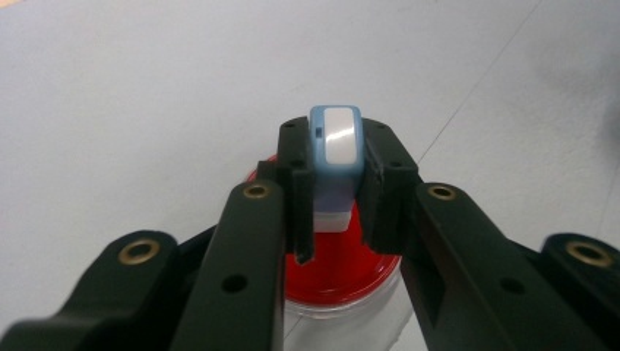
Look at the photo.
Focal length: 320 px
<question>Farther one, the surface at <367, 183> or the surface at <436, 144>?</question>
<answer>the surface at <436, 144></answer>
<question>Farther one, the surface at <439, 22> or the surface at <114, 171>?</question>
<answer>the surface at <439, 22></answer>
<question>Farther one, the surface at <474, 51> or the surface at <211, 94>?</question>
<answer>the surface at <474, 51></answer>
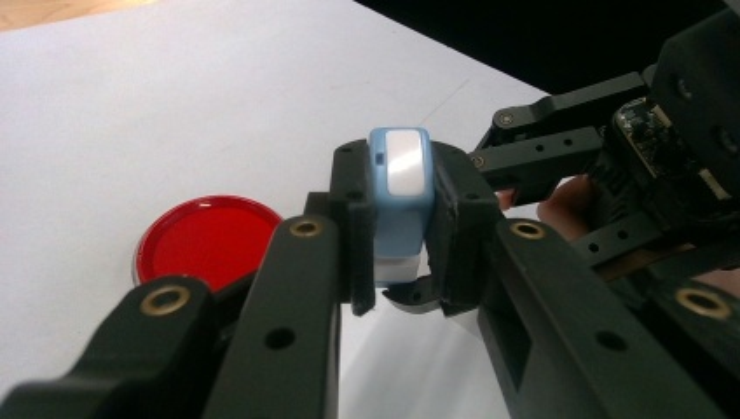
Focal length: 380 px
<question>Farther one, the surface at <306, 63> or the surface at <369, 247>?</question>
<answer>the surface at <306, 63></answer>
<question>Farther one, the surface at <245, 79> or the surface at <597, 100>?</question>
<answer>the surface at <245, 79></answer>
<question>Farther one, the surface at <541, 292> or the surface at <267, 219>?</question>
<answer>the surface at <267, 219></answer>
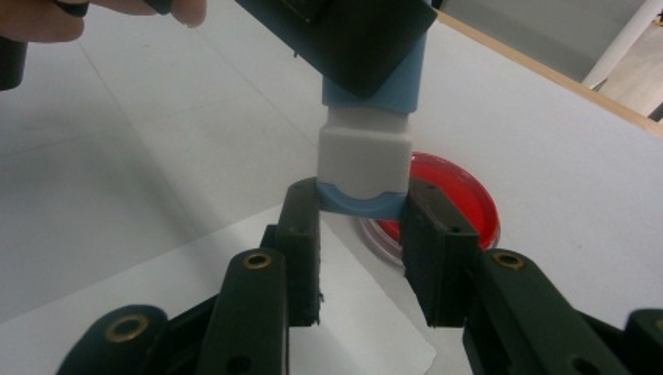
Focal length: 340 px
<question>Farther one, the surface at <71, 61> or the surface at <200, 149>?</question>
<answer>the surface at <71, 61></answer>
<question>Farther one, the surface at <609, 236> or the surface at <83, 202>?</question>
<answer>the surface at <609, 236></answer>
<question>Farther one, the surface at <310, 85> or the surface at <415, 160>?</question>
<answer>the surface at <310, 85></answer>
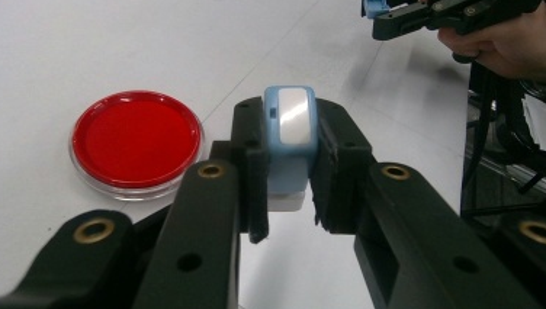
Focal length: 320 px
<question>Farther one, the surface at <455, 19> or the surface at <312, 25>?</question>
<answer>the surface at <312, 25></answer>
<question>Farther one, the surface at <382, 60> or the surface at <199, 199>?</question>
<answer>the surface at <382, 60></answer>
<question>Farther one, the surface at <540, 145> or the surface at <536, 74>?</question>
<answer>the surface at <540, 145></answer>
